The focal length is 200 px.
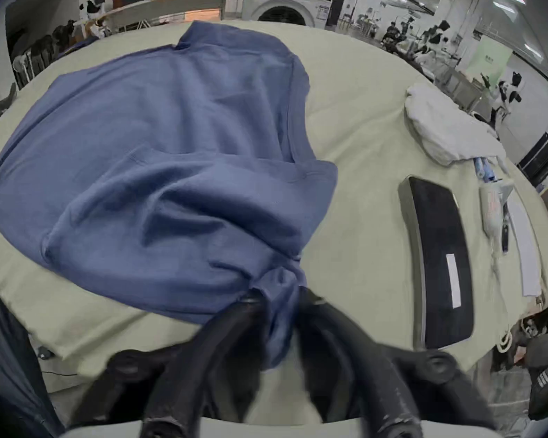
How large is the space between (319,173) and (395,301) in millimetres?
112

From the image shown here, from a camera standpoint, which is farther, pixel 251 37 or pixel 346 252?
pixel 251 37

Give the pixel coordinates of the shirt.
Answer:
(166,158)

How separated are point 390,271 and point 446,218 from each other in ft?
0.303

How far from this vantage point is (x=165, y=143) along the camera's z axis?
0.140 metres

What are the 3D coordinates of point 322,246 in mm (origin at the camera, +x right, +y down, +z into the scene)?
(34, 20, 136)

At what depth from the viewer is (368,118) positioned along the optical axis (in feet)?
0.698

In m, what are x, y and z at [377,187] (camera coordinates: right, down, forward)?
(0.096, -0.027, 0.164)

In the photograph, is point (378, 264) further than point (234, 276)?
Yes

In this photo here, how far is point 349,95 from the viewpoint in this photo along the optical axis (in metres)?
0.238

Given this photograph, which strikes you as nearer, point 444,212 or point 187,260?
point 187,260

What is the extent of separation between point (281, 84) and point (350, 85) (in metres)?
0.131

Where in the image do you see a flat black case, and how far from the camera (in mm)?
(443, 259), 130 mm

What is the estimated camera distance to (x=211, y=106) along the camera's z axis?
0.590ft

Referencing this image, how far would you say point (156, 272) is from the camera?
10.0 centimetres

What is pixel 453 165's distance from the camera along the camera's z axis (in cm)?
19.9

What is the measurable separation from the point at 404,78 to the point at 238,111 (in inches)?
20.23

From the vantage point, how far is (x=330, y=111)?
208 mm

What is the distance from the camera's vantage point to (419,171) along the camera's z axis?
185 millimetres
